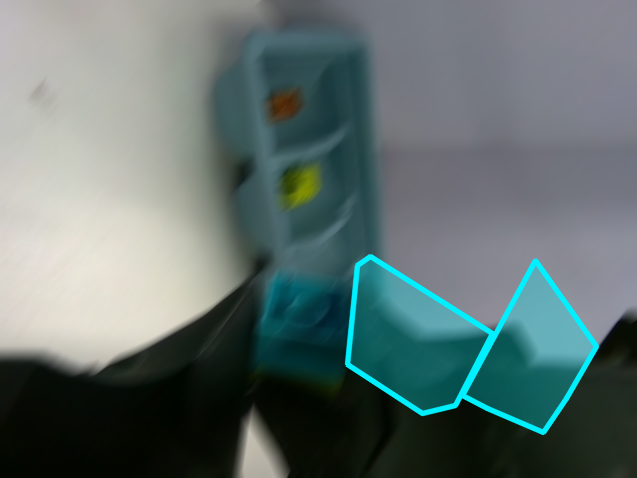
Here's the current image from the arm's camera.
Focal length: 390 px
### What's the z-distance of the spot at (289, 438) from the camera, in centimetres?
13.7 cm

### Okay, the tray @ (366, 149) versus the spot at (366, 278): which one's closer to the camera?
the tray @ (366, 149)

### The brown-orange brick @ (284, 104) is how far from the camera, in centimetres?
53.7 cm

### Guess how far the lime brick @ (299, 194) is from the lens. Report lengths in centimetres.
55.3 cm

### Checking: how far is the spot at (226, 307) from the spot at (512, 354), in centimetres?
13.7 cm

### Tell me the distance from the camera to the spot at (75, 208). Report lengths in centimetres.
32.3 cm

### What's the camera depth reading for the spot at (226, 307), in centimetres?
11.3 cm

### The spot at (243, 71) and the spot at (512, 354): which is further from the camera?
the spot at (243, 71)

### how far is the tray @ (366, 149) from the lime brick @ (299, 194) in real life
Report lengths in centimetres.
15.5 cm

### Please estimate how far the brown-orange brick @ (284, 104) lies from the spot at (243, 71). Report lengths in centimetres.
18.0 cm

